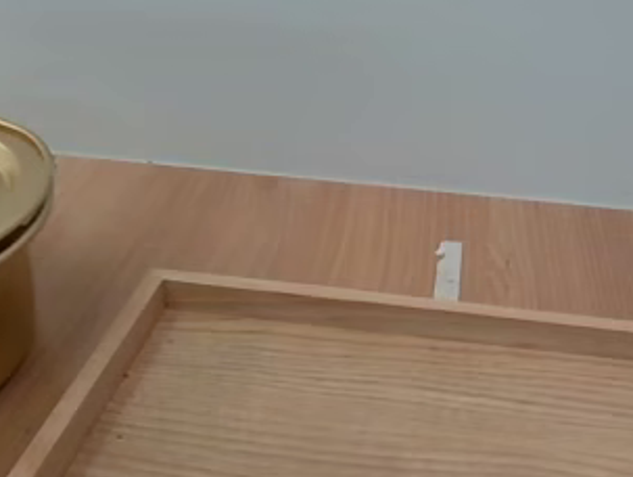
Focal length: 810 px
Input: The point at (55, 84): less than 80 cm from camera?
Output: Yes
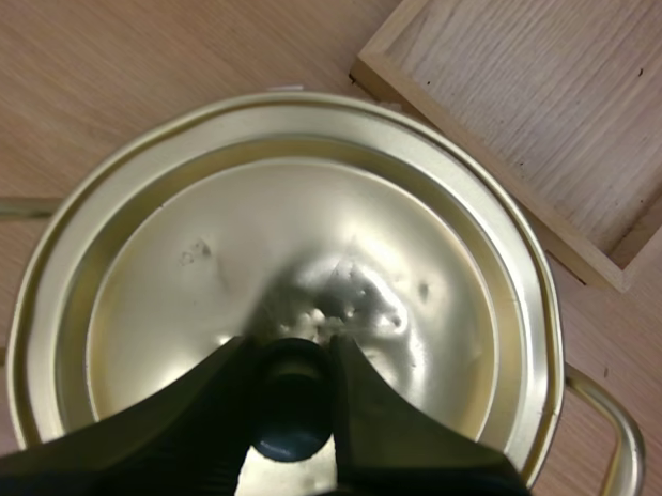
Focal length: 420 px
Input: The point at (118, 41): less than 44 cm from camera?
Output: Yes
